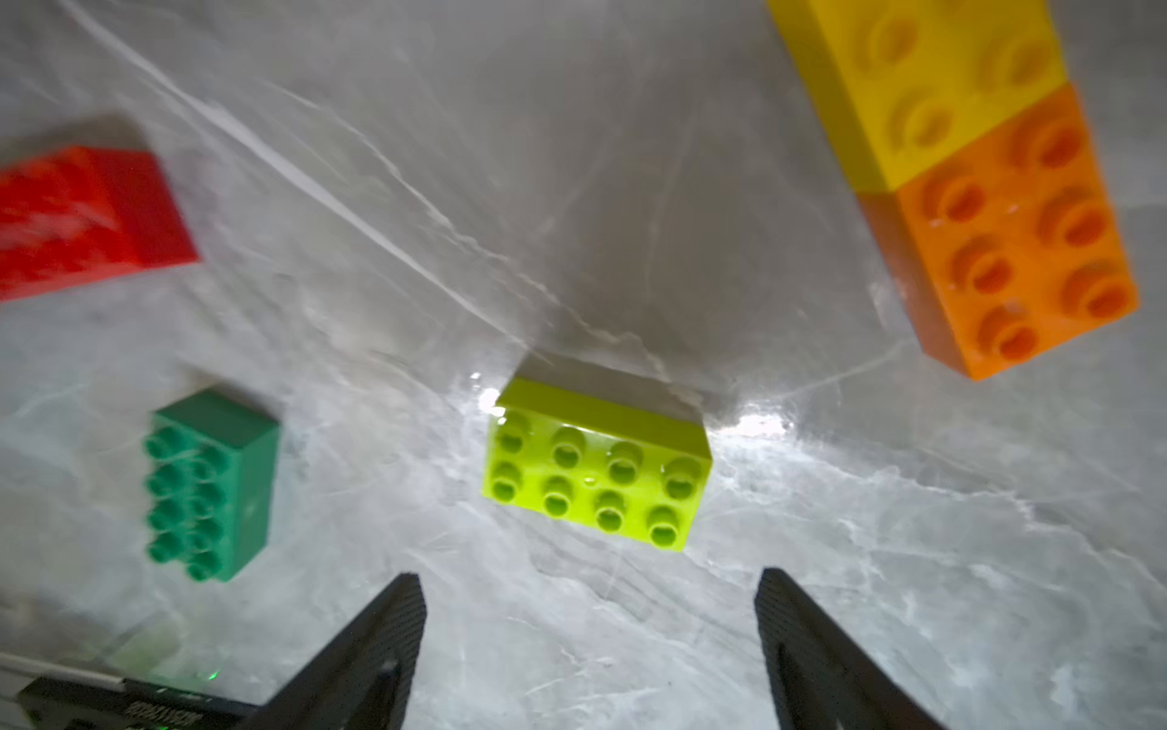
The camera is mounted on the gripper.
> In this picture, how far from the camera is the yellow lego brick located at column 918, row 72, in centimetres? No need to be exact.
Approximately 8 cm
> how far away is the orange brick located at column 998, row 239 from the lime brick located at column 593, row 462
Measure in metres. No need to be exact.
Approximately 0.10 m
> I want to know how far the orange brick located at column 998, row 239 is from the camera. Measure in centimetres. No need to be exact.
Approximately 9 cm
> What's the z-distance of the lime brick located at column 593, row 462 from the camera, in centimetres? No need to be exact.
Approximately 12 cm
